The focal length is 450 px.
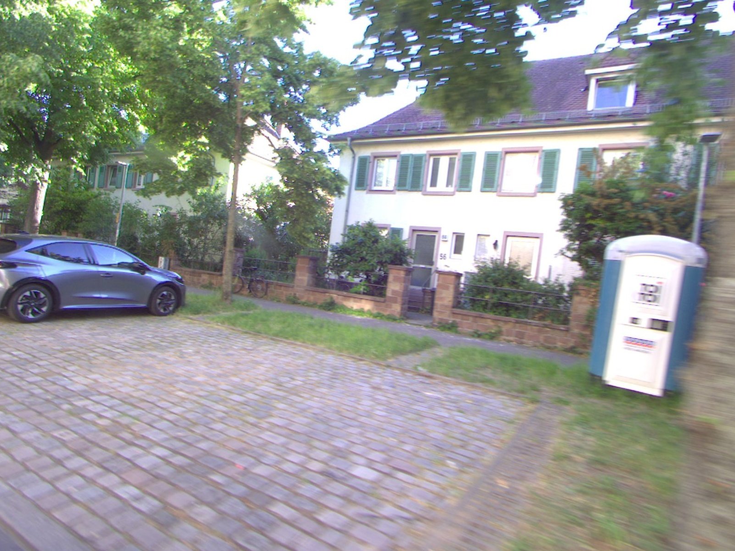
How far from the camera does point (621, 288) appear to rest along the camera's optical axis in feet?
22.1

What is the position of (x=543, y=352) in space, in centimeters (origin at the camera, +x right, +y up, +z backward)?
(396, -167, -1028)

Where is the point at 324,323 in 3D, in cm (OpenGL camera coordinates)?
(-99, -108, -1041)

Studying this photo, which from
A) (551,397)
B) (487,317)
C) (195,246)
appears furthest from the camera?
(195,246)

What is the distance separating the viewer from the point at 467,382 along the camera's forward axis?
265 inches

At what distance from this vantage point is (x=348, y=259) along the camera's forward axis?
14.1 m

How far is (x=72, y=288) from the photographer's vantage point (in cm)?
784

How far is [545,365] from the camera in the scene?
26.2ft

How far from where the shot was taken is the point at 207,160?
11.1 meters

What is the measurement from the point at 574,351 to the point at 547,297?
142 centimetres

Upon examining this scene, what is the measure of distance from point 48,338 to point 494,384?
663cm

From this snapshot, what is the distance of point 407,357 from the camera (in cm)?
797

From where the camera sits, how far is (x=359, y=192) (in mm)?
18518

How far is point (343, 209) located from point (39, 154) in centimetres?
1172

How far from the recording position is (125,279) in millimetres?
8726

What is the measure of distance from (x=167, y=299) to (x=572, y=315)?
30.2 feet

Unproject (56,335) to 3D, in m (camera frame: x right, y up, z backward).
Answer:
(-4.73, -0.88, -6.73)

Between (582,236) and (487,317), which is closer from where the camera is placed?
(582,236)

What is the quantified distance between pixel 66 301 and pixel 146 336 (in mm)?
1705

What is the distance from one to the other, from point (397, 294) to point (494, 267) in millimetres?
2769

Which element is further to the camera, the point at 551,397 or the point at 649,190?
the point at 551,397

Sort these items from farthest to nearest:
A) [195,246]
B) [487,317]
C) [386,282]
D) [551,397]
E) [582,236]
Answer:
[195,246], [386,282], [487,317], [582,236], [551,397]

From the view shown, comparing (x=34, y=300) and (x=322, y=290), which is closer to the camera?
(x=34, y=300)
